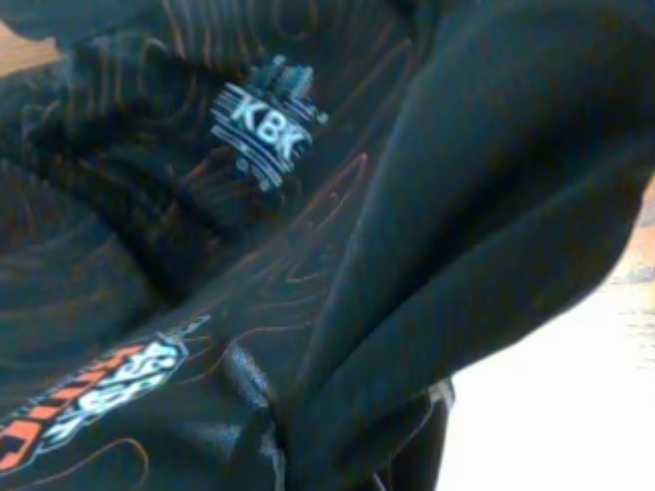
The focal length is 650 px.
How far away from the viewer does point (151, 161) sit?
394 millimetres

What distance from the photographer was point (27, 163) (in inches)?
17.41

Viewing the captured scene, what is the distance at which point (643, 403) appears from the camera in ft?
0.977

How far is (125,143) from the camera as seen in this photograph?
402 millimetres

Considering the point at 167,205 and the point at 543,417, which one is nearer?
the point at 543,417

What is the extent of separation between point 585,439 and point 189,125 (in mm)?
265

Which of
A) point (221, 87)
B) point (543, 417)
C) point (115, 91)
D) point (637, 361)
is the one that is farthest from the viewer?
point (115, 91)

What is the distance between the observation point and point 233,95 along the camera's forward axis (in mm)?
354

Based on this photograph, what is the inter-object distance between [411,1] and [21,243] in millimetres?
325

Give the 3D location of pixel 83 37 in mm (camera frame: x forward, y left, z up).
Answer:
(395, 154, 131)

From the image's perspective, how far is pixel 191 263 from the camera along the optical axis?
0.388 meters

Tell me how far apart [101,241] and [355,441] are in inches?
14.52

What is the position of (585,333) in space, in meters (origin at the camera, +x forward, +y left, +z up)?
(0.303, -0.117, -0.040)

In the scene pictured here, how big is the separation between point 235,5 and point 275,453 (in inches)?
12.05

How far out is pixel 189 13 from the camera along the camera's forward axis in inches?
13.95

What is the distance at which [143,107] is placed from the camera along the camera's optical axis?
15.20 inches

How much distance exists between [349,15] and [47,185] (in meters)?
0.250

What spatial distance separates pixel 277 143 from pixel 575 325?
0.171 metres

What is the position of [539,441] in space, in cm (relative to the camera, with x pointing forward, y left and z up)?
(32.3, -10.2, -9.5)

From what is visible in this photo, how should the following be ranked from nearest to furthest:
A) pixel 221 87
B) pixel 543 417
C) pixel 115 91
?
1. pixel 543 417
2. pixel 221 87
3. pixel 115 91

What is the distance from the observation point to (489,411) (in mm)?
331

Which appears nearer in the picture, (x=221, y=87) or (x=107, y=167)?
(x=221, y=87)

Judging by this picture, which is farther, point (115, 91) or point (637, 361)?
point (115, 91)
